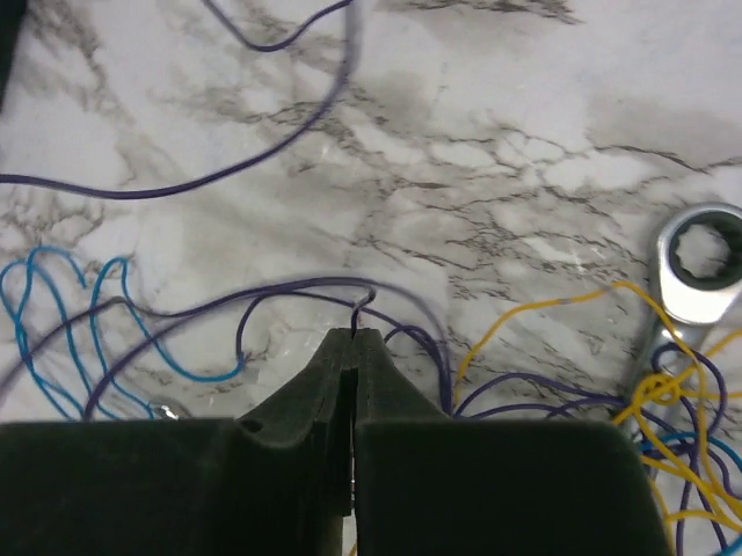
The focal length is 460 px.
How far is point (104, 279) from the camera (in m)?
0.214
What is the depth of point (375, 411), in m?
0.081
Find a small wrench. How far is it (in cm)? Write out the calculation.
Position in the image: (693, 301)
Edge pixels: (695, 205), (695, 349)
Size in the image = 349 - 205 = 144 px
Physical size ≈ 4.9 cm
Distance from the camera = focal length · physical size / size in the image = 460 · 4.9 / 144 = 15.7 cm
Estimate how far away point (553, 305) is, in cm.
17.0
